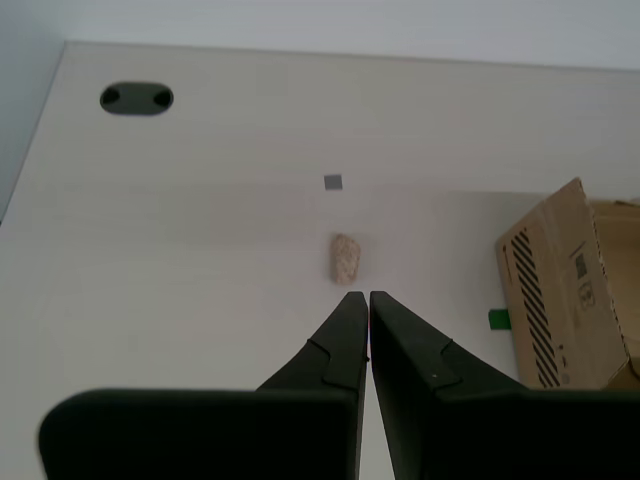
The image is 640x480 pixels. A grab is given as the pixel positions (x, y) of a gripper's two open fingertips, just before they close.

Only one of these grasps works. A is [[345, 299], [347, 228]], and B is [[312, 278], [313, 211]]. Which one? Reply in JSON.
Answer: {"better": "A", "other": "misses"}

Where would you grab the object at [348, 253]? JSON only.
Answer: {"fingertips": [[325, 262], [367, 261]]}

